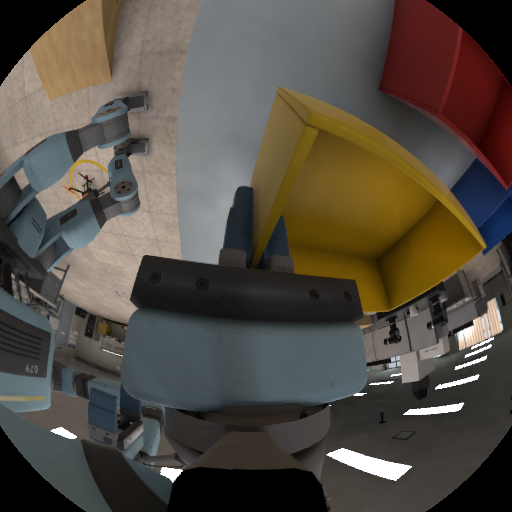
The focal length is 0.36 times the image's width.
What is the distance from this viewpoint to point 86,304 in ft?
15.571

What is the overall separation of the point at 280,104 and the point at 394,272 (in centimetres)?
22.6

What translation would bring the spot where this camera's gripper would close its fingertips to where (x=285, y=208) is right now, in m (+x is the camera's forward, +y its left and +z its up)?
(0.030, -0.029, 0.009)

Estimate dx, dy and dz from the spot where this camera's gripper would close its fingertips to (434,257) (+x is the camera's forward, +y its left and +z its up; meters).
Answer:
(0.005, -0.194, -0.035)

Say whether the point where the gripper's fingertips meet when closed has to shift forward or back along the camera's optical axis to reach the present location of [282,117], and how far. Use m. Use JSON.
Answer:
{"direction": "back", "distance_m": 0.068}

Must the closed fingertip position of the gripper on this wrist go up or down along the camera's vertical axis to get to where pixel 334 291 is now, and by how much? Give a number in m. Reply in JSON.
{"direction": "down", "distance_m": 0.048}

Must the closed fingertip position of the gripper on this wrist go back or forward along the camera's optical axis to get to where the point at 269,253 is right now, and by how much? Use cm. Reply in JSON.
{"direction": "back", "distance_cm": 4.2}

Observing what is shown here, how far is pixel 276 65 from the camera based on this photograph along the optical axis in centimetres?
9.3

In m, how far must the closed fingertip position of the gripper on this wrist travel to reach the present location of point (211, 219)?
0.138

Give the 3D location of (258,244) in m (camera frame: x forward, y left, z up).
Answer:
(0.076, -0.001, 0.005)

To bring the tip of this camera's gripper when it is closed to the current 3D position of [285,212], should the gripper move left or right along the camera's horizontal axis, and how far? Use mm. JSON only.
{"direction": "right", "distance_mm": 30}

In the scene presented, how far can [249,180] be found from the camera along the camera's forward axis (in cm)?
19.8

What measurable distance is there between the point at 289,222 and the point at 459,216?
0.141 meters

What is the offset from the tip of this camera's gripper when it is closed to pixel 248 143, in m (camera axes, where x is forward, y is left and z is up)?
(0.032, 0.004, 0.078)

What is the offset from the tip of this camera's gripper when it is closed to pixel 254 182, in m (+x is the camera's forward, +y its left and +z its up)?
(-0.013, -0.002, 0.015)

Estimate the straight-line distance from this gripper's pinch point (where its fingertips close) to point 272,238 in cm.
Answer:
4.6

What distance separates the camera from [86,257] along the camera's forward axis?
1967 millimetres

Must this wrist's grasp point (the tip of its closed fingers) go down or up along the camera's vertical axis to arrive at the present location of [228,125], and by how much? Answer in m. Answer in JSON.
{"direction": "up", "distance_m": 0.089}

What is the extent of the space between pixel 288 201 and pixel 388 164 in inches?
3.67

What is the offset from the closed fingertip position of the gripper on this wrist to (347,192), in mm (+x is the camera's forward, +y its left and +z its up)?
(11, -81, 21)
